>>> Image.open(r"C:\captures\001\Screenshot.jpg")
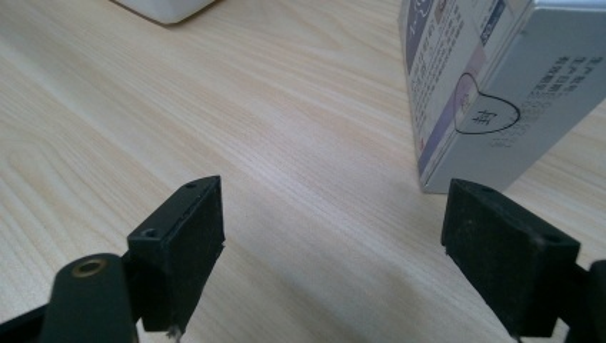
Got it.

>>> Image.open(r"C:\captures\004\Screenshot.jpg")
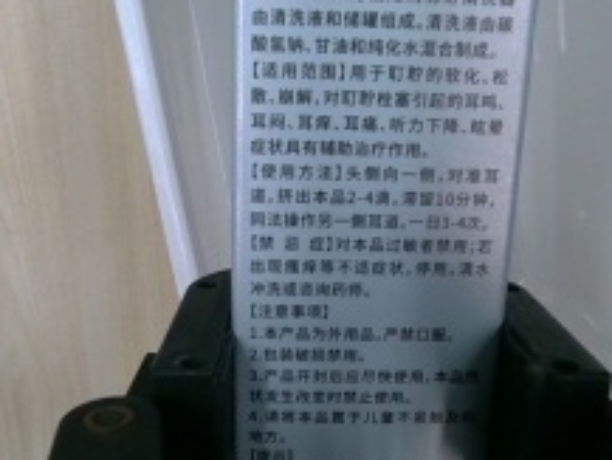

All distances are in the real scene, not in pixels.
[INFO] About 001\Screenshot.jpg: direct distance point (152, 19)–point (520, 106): 23 cm
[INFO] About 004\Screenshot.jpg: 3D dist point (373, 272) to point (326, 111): 2 cm
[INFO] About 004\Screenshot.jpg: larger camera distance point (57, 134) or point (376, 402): point (57, 134)
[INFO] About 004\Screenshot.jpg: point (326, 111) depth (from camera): 8 cm
